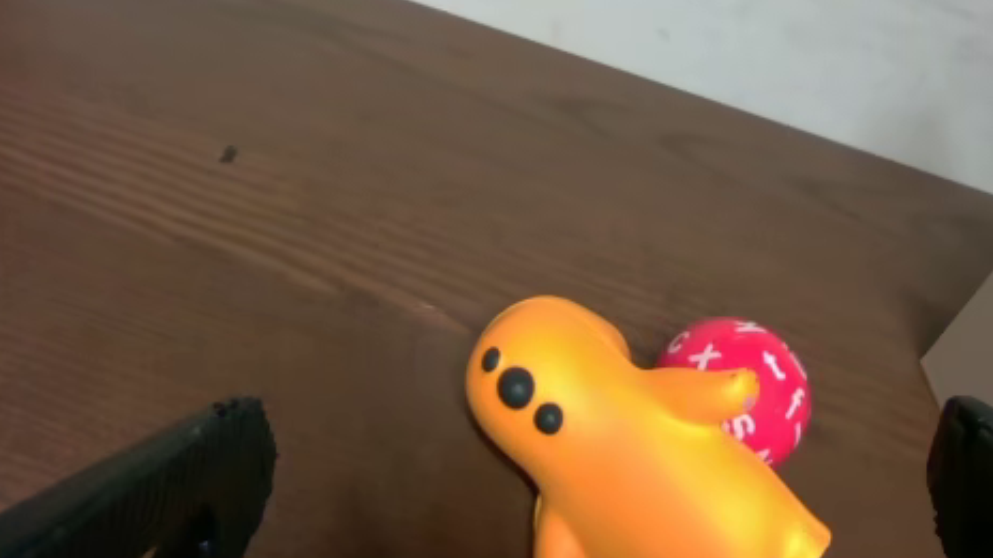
With y growing downward, would a filter keeping objects whose y is greater than the y of the red ball at 724,345 keep the yellow duck toy at 662,501? Answer: yes
Should the gripper head right in the camera's view if it wants to get sideways closer to the red ball at 724,345? Answer: yes
If you stood in front of the camera, facing it, which way, left or right, would you turn your head to look straight at the red ball at 724,345? Answer: left
